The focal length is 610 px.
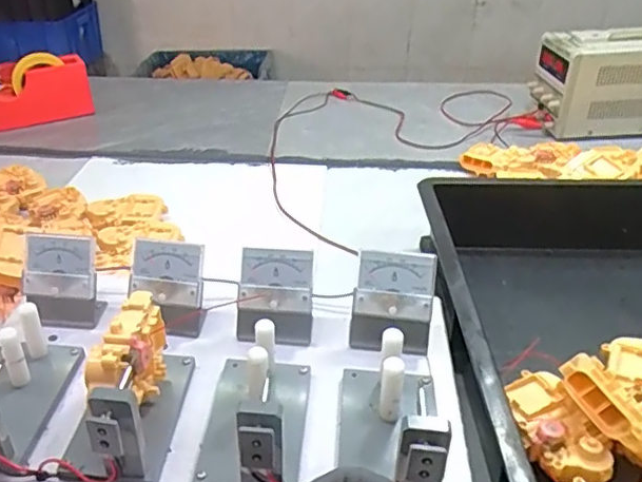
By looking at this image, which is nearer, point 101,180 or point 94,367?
point 94,367

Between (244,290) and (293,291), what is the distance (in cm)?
4.3

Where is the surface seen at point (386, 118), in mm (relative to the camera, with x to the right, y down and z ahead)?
(122, -236, 1194)

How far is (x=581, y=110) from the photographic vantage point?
1079mm

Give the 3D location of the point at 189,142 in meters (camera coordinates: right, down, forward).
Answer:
(-0.236, -0.175, 1.064)

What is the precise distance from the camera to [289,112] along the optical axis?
1211 millimetres

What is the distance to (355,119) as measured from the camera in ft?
3.969

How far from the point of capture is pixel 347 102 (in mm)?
1271

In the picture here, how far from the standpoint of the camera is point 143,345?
0.403 meters

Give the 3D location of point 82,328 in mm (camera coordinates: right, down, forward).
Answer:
(-213, 78, 527)

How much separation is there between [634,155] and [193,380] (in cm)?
77.9

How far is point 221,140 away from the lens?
107.3 cm

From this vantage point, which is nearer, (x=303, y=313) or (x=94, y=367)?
(x=94, y=367)

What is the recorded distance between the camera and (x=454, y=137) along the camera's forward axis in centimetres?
112.4

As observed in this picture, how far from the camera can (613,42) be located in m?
1.063

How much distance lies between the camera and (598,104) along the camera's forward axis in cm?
108.1

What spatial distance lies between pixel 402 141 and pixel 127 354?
0.796 meters

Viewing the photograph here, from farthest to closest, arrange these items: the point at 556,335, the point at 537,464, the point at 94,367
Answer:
the point at 556,335 → the point at 537,464 → the point at 94,367

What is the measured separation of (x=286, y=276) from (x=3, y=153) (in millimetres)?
709

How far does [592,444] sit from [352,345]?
194 mm

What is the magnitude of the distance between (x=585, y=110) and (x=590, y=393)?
70.7 cm

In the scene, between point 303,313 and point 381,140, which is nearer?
point 303,313

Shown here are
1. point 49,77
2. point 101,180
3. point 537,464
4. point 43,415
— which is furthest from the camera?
point 49,77
